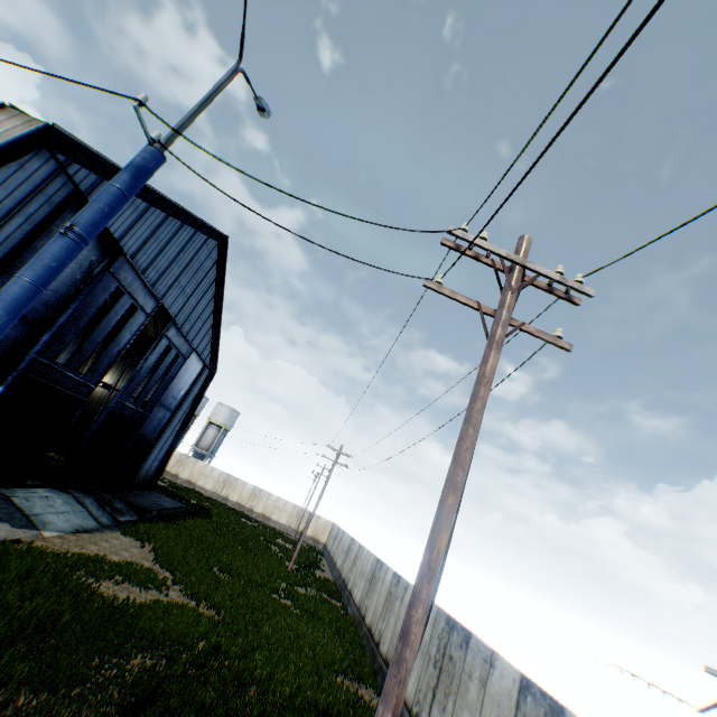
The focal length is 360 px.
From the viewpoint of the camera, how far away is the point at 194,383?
95.3 ft

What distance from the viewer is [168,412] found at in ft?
89.6

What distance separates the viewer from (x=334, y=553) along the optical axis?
36.8 m

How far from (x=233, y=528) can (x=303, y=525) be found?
57.4ft

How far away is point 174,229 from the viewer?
733 inches

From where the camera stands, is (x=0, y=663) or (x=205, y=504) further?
(x=205, y=504)

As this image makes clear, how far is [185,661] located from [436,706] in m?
6.86

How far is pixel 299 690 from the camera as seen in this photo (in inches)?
425

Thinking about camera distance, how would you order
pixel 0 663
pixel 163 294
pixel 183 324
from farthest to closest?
pixel 183 324 → pixel 163 294 → pixel 0 663

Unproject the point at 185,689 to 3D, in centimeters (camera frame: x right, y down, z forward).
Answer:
(-409, 782, 847)

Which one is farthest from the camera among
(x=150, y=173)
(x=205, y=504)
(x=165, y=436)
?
(x=205, y=504)

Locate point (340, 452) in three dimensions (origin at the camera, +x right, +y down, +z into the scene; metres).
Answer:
(-1.50, 7.61, 29.16)

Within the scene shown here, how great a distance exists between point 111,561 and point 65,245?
1492 cm

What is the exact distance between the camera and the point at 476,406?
446cm

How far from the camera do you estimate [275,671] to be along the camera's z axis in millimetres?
11031

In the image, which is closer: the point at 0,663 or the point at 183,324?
the point at 0,663

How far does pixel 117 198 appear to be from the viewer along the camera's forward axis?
12.8 ft

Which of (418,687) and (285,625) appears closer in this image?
(418,687)

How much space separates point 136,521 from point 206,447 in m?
35.9

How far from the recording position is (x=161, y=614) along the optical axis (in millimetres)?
11539

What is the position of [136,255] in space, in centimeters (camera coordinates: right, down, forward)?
(-1045, -482, 1684)

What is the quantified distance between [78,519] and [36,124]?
1613 cm

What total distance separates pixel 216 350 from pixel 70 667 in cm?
2458
